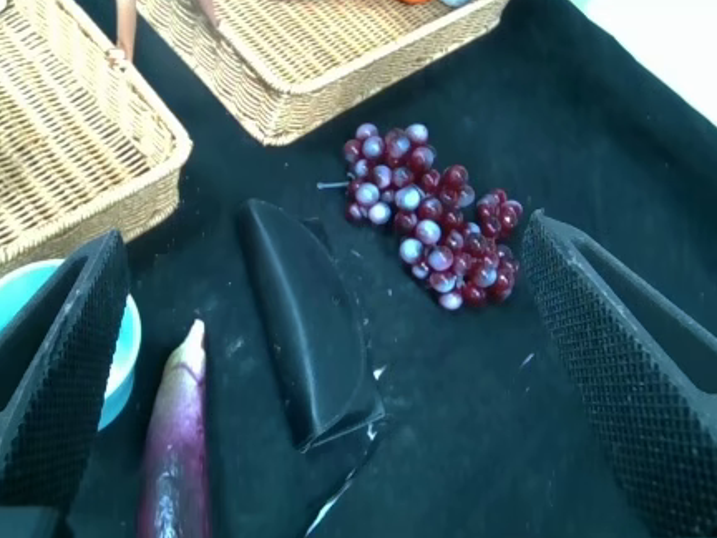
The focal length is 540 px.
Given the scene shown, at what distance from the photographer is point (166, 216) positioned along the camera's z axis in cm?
38.9

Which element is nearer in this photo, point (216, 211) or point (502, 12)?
point (216, 211)

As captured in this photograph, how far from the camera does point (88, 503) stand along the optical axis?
0.29 m

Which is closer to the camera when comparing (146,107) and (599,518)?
(146,107)

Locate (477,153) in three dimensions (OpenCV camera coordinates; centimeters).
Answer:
(11.5, -11.4, 55.0)

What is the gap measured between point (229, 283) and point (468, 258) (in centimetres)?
18.4

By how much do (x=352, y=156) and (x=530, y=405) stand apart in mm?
243

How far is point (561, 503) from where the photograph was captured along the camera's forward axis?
1.352ft

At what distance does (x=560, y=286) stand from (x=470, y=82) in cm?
53.1

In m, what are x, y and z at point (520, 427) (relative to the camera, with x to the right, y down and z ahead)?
(0.119, 0.119, 0.426)

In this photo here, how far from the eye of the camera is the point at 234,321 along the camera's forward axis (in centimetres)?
37.4

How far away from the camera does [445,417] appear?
405 mm

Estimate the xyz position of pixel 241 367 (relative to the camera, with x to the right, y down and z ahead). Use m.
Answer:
(-0.081, 0.068, 0.362)

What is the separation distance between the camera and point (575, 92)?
0.66 meters

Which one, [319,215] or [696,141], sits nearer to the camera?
[319,215]

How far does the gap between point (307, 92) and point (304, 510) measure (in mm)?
298

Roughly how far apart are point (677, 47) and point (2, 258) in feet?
2.63

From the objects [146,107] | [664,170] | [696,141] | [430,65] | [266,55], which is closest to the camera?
[146,107]

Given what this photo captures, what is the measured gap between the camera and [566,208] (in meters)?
0.56

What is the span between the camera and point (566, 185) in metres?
0.58

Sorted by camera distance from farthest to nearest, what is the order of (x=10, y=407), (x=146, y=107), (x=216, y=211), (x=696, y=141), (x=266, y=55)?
(x=696, y=141), (x=266, y=55), (x=216, y=211), (x=146, y=107), (x=10, y=407)

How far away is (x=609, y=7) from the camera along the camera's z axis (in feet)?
2.45

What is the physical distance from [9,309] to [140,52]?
297 mm
